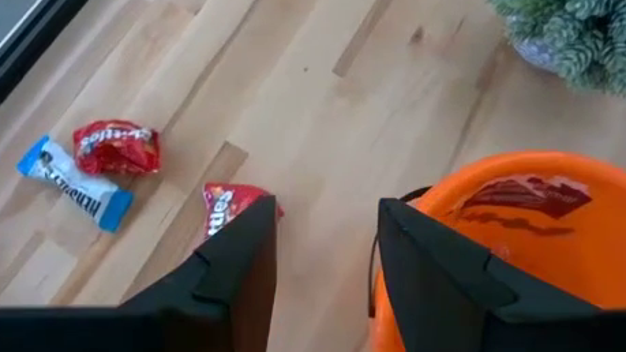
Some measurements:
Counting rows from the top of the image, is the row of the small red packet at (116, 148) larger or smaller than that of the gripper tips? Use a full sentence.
The row number is smaller for the small red packet at (116, 148).

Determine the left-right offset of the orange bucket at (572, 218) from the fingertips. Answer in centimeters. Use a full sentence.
The horizontal offset in the image from the tool tip to the orange bucket is 14.7 cm right.

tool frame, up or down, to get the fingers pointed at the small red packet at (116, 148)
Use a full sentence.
For pointing at the small red packet at (116, 148), the required vertical shift in the gripper frame is down.

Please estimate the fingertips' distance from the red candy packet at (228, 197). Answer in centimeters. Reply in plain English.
Straight-line range from the fingertips to the red candy packet at (228, 197): 22.1 cm.

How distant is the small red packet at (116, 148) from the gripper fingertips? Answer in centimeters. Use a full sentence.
The small red packet at (116, 148) is located 25.8 cm from the end effector's fingertips.

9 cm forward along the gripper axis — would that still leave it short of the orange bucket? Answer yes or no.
Yes.

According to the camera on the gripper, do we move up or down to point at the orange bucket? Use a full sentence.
For pointing at the orange bucket, the required shift in the wrist image is down.

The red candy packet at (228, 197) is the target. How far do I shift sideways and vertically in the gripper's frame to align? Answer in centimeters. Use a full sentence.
The sideways and vertical offset from the gripper's axis to the red candy packet at (228, 197) is 5.5 cm left and 9.4 cm down.

